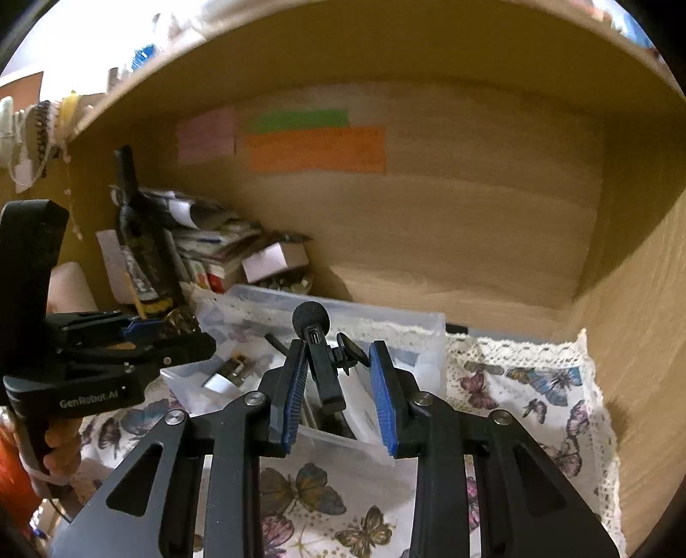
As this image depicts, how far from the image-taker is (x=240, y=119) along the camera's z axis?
335 millimetres

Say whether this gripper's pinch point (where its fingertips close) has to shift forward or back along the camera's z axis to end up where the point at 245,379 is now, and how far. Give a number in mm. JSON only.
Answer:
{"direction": "forward", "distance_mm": 152}

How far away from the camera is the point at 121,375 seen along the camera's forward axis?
8.5 centimetres

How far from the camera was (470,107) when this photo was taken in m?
0.235

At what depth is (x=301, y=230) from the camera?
0.401 metres

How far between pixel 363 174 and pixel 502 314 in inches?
11.48

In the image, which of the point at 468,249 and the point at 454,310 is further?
the point at 454,310

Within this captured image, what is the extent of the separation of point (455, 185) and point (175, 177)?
0.500 metres

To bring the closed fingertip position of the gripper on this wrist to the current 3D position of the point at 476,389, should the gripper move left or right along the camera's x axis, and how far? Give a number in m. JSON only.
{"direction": "right", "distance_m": 0.156}

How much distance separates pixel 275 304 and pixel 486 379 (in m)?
0.278

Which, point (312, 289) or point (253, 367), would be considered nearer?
point (253, 367)

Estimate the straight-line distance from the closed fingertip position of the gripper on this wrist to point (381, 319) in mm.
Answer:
190

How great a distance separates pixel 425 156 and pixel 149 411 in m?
0.452

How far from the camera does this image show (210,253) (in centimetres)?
32.7

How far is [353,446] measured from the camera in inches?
5.85

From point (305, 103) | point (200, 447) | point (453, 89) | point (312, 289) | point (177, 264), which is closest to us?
point (200, 447)

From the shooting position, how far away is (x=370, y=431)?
0.203 m

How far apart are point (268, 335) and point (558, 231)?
427mm

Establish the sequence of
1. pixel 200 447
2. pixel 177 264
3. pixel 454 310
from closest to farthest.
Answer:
pixel 200 447 < pixel 177 264 < pixel 454 310

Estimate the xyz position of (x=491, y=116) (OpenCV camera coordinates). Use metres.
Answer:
(0.187, -0.203, 0.231)

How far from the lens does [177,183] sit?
432 mm

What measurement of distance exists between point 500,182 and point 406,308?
23.5cm

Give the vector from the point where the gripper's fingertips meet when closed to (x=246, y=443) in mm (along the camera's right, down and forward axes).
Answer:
(-25, 5, -71)

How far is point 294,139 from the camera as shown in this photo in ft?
1.087

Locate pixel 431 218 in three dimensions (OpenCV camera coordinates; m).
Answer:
(0.125, -0.087, 0.326)

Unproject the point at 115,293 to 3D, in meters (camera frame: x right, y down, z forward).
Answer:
(-0.421, 0.016, 0.373)

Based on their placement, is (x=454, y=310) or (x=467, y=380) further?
(x=454, y=310)
